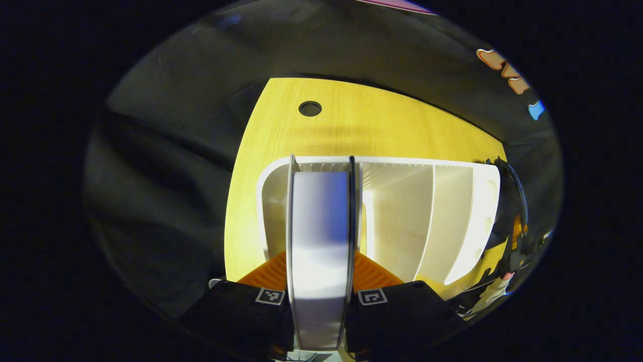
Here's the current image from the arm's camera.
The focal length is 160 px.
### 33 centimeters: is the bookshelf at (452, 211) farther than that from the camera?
no

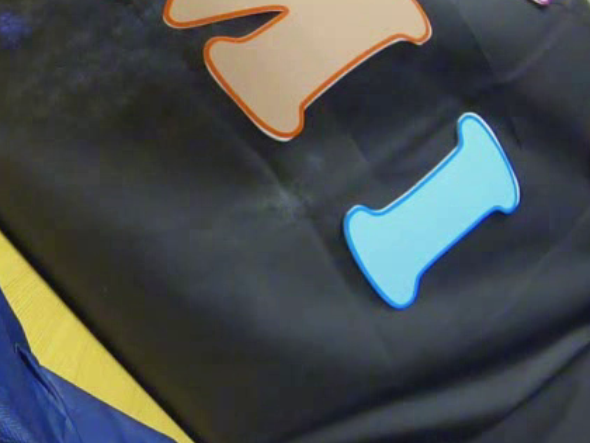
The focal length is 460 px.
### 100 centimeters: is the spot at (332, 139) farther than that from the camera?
no

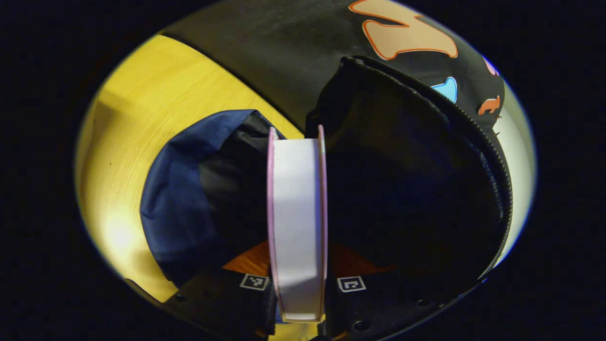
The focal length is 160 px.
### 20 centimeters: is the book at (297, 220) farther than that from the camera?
no

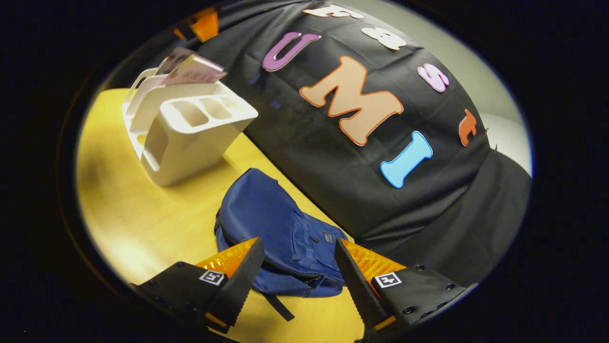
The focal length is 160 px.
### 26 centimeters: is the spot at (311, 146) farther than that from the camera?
yes

